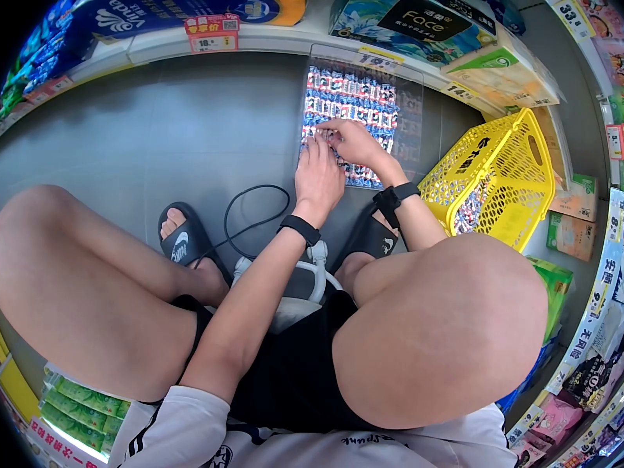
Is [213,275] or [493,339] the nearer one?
[493,339]

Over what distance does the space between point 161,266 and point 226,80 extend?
47.5cm

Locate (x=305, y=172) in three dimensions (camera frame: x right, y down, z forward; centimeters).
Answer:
(-1.3, -10.8, 41.5)

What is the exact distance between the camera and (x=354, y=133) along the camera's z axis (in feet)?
1.273

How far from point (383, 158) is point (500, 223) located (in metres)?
0.487

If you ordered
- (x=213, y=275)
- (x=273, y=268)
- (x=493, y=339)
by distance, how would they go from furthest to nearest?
1. (x=213, y=275)
2. (x=273, y=268)
3. (x=493, y=339)

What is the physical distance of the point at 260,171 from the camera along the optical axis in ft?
1.758

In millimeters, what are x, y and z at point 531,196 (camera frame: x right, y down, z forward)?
(667, -126, 498)

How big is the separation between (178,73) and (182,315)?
0.580m

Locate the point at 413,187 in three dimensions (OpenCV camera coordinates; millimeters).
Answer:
(155, -73, 343)

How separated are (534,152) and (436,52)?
0.428 meters

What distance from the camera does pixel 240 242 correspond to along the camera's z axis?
0.574 m

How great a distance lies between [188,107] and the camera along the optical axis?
18.83 inches

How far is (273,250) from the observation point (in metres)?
0.337

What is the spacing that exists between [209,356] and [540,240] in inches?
44.04

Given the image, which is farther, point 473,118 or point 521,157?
point 473,118

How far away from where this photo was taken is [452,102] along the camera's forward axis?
0.573 metres

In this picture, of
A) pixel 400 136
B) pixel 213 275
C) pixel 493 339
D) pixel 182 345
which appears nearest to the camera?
pixel 493 339

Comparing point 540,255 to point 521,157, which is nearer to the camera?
point 521,157

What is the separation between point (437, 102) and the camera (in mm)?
577

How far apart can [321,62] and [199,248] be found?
501 mm

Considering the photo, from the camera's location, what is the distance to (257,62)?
19.02 inches

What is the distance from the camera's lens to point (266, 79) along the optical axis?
0.501 metres
